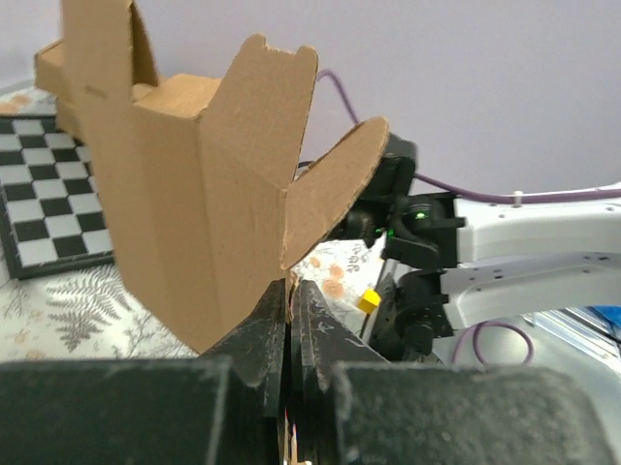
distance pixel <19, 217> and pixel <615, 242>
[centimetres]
66.5 cm.

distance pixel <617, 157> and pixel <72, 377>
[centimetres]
82.6 cm.

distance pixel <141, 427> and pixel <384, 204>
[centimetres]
41.8 cm.

